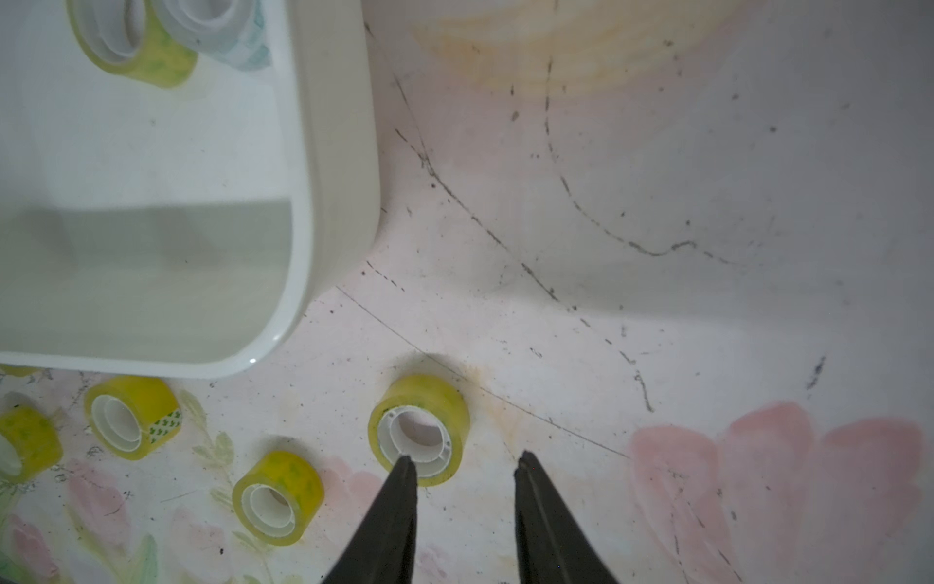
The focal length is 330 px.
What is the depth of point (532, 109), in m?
0.121
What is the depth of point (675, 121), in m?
0.113
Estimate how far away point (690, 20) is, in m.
0.105
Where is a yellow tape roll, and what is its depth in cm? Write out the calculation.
Pixel: (426, 408)
Edges: (376, 406), (463, 448)
Size in pixels = sqrt((463 - 376)^2 + (448 - 406)^2) = 97 px
True size ≈ 4.3 cm
Distance from the camera = focal length * true size / size in pixels = 330 * 4.3 / 97 = 14.6 cm
